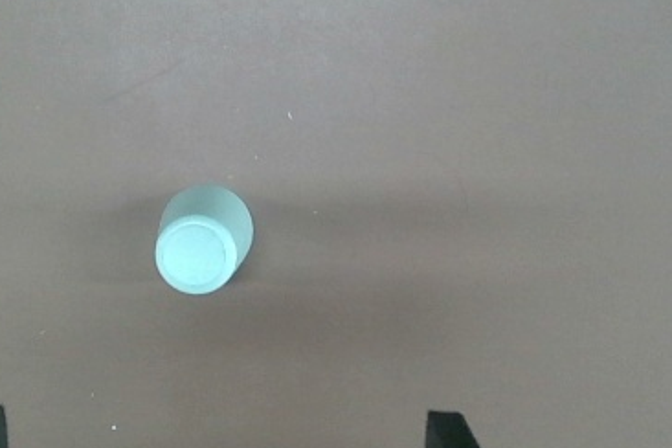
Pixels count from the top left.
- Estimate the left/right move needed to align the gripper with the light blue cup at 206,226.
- For the light blue cup at 206,226: 3.0 centimetres to the left.
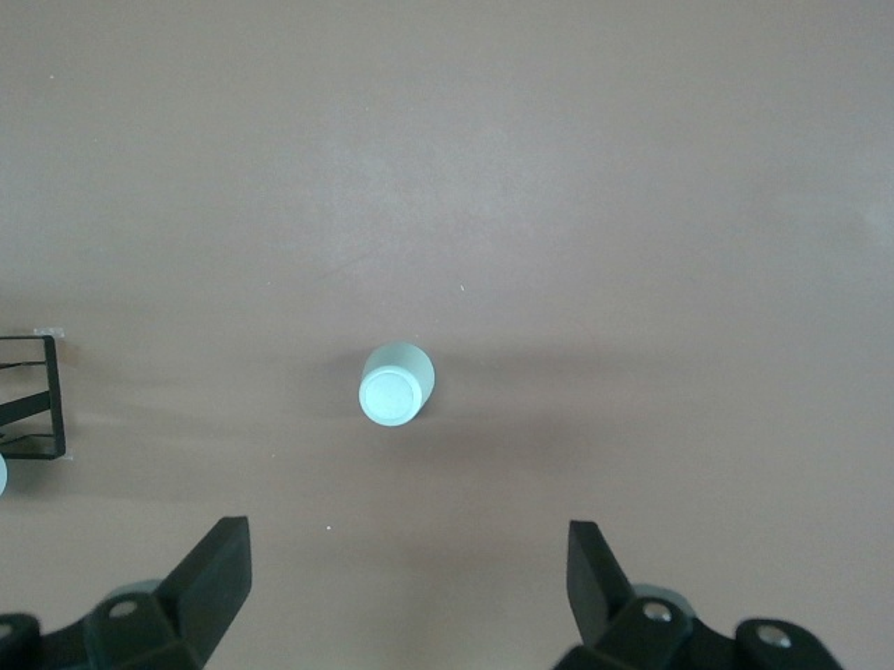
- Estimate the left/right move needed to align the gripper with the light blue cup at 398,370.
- For the light blue cup at 398,370: 3.2 centimetres to the left.
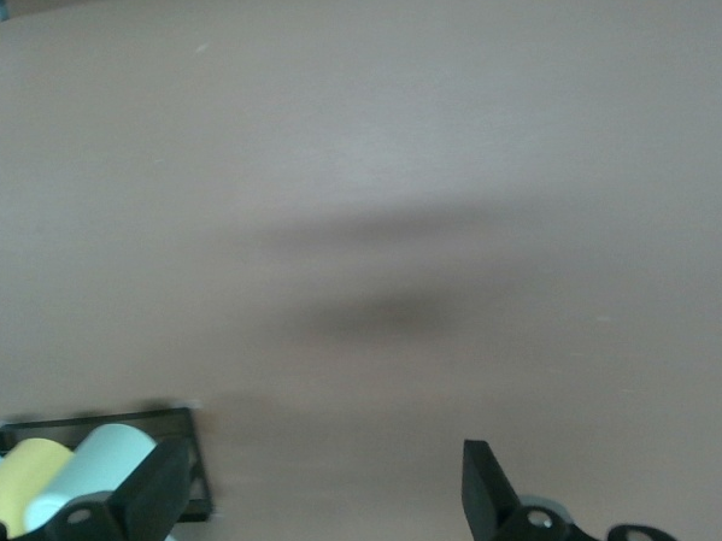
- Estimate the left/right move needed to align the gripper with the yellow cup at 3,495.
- For the yellow cup at 3,495: 26.9 centimetres to the left.
